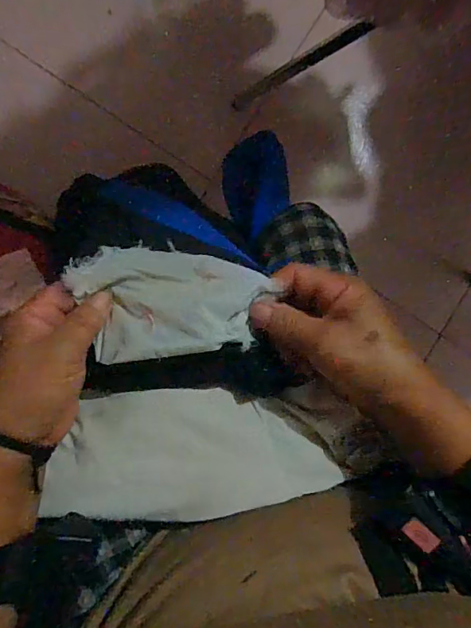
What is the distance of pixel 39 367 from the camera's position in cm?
29.8

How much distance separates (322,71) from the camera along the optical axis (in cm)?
96.4

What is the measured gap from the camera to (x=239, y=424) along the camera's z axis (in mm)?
340

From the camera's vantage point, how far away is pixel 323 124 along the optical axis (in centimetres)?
100.8

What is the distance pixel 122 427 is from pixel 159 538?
7.9cm

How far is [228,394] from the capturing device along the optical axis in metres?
0.342

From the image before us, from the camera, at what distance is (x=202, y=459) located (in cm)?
33.3

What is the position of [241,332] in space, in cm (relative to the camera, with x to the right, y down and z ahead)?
(0.4, 1.3, 31.5)

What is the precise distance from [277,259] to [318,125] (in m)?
0.652

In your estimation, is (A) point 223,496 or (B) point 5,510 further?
(A) point 223,496

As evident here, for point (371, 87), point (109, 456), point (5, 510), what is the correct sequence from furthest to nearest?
point (371, 87), point (109, 456), point (5, 510)

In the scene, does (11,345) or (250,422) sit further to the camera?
(250,422)

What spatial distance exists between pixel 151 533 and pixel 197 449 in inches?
2.45

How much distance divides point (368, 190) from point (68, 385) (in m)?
0.874

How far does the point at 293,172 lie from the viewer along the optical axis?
1.056 meters

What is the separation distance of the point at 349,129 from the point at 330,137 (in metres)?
0.043

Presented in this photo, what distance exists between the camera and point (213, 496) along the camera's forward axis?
0.326 m

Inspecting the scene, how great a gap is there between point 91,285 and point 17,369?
71mm

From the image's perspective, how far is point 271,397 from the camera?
1.116ft

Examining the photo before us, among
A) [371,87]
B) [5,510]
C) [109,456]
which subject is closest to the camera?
[5,510]

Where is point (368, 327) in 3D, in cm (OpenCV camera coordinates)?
(8.9, 0.9, 31.0)

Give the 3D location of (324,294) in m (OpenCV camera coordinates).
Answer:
(0.061, -0.013, 0.315)
